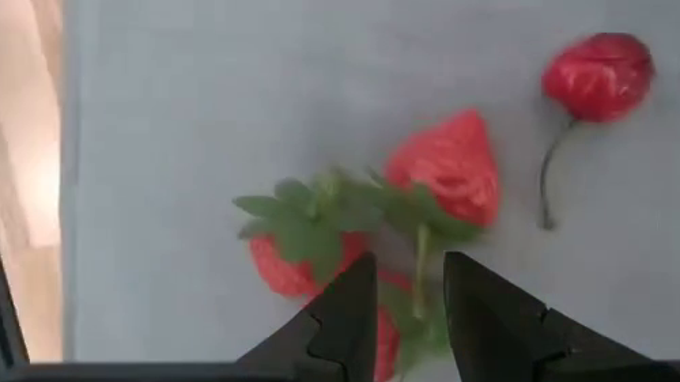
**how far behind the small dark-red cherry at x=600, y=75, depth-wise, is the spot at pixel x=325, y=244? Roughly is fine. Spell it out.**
one inch

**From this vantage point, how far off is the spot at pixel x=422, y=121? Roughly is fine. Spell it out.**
five inches

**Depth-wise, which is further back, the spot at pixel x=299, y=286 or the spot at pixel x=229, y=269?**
the spot at pixel x=229, y=269

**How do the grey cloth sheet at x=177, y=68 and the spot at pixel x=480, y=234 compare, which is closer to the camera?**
the spot at pixel x=480, y=234

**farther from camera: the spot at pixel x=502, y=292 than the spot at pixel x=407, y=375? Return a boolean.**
false

